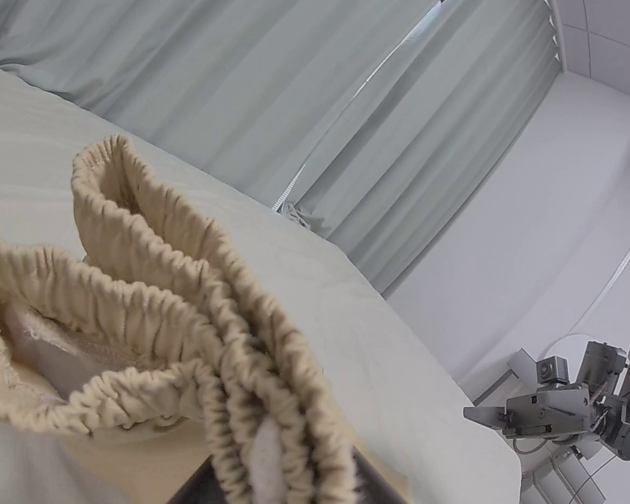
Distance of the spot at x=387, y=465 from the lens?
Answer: 32.4 cm
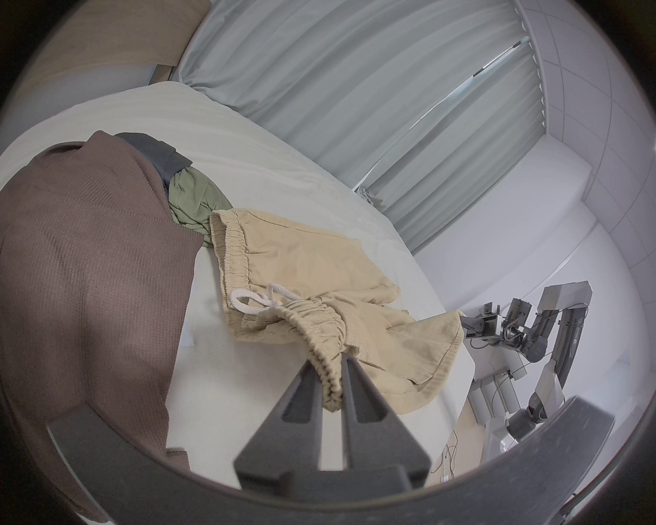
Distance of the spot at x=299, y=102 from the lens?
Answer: 80.0 cm
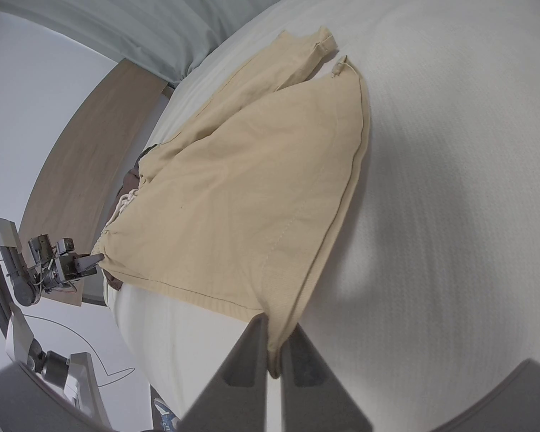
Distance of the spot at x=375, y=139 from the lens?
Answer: 11.0 cm
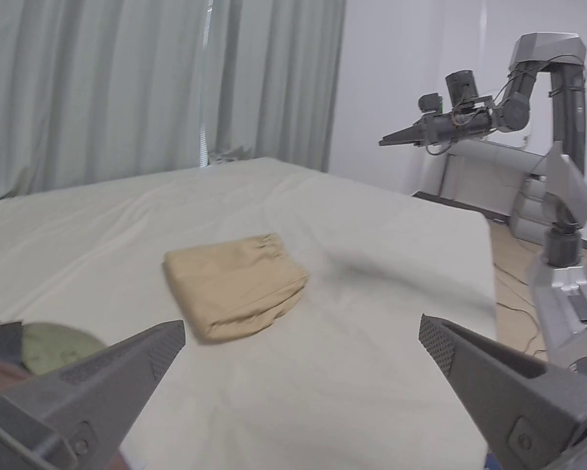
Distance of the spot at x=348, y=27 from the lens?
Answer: 177.8 cm
